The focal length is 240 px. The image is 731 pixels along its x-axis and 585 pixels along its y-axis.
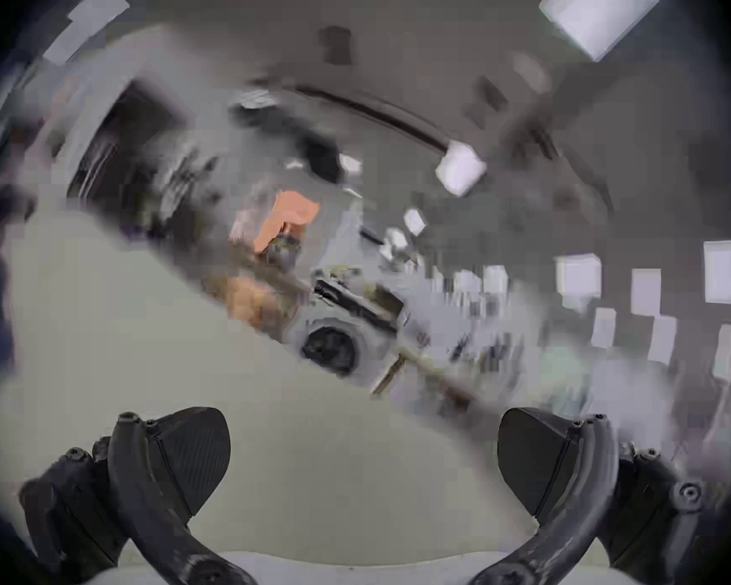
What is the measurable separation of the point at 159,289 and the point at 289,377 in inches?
19.12

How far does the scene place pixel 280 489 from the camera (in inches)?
11.55

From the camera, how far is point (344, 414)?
2.320 feet

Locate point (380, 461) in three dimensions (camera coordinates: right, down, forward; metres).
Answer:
(0.045, 0.476, 0.571)

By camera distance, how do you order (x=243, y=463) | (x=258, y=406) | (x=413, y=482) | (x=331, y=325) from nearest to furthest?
(x=243, y=463), (x=258, y=406), (x=413, y=482), (x=331, y=325)

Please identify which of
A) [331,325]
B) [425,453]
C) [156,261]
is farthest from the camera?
[331,325]

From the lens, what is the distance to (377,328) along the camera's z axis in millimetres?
1442

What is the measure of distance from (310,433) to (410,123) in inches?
168.66

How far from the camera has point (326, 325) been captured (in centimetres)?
142.9

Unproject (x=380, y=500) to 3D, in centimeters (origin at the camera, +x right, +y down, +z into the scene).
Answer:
(3.6, 46.8, 41.0)

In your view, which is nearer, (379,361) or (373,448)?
(373,448)

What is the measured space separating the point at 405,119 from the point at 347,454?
4.348 metres

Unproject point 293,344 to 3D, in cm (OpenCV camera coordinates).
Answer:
(-44.1, 32.3, 141.8)

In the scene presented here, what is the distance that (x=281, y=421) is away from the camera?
0.471 meters

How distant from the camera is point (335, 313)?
1404 millimetres

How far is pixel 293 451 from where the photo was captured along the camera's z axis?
404 mm

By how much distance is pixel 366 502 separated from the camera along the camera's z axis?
1.249 feet

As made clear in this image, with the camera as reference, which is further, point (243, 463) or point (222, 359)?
point (222, 359)

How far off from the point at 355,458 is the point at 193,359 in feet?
1.490

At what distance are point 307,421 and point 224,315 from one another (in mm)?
474

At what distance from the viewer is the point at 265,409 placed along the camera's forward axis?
46.7cm

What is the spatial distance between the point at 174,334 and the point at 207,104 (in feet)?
16.116

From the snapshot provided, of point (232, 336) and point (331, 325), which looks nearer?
point (232, 336)
